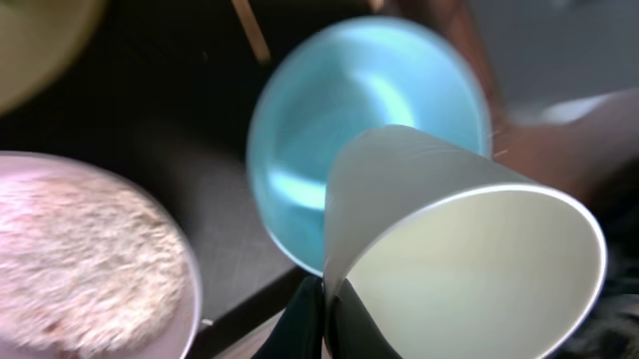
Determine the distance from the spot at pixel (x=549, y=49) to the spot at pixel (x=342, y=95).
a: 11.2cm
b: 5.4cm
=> a: 11.2cm
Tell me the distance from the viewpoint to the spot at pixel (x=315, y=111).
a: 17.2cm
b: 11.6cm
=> a: 17.2cm
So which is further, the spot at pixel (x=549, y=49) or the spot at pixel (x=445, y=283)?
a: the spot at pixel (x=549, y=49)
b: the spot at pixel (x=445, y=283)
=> a: the spot at pixel (x=549, y=49)
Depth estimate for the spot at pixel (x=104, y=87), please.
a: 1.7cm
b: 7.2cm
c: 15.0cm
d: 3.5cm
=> c: 15.0cm
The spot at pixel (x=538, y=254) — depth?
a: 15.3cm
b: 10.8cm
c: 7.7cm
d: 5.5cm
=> b: 10.8cm
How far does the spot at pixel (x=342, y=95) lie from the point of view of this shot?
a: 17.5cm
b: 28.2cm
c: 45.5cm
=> a: 17.5cm
